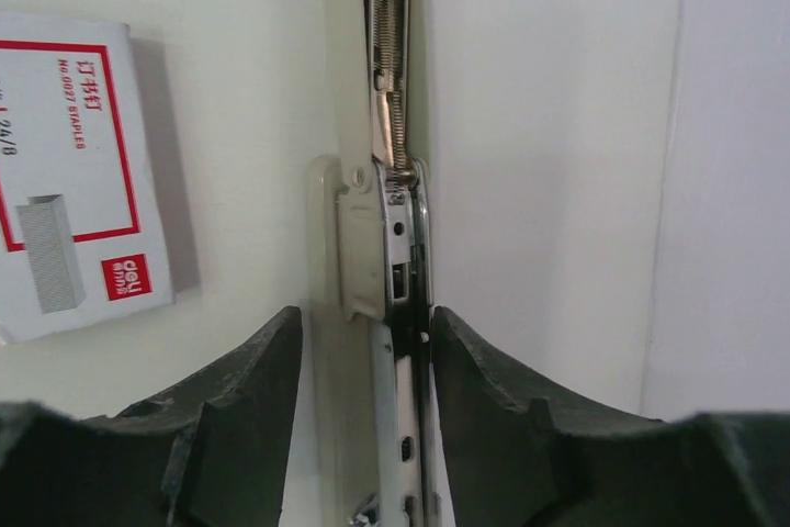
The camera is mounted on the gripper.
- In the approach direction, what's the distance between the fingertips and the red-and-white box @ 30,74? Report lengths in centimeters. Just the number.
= 1.4
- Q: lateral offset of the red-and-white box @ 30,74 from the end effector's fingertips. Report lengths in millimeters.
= left: 71
